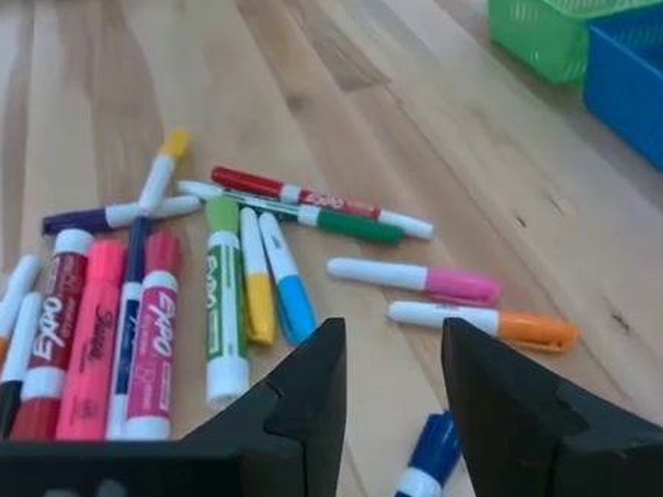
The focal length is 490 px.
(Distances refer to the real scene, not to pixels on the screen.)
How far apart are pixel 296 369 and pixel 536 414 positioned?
3.6cm

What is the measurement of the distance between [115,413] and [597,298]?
232mm

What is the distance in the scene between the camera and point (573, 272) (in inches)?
10.02

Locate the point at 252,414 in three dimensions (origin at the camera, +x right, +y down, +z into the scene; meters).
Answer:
(-0.010, 0.022, 0.065)

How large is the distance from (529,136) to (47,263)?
0.305 m

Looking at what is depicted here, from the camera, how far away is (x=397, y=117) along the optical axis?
34.4 cm

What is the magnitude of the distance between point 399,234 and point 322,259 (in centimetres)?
4.4

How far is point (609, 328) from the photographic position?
233 millimetres

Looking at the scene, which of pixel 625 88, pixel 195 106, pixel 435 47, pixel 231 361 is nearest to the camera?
pixel 231 361

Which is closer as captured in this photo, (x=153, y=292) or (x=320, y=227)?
(x=153, y=292)

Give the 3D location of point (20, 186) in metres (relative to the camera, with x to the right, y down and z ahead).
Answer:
(-0.194, -0.039, 0.312)

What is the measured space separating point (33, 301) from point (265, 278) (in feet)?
0.375

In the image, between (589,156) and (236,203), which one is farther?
(589,156)

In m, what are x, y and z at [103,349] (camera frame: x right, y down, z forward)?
(-0.101, 0.045, 0.221)

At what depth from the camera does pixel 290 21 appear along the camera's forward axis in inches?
17.20

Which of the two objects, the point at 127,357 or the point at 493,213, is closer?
the point at 127,357

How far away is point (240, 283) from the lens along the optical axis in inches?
9.57

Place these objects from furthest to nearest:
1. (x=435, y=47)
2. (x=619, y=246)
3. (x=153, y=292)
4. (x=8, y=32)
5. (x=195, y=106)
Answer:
(x=8, y=32)
(x=435, y=47)
(x=195, y=106)
(x=619, y=246)
(x=153, y=292)

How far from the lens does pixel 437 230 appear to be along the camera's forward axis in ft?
0.907

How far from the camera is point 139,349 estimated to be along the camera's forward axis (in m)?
0.217

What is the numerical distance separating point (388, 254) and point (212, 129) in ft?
0.530

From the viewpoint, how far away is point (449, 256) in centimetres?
26.5

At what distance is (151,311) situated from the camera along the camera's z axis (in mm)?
229
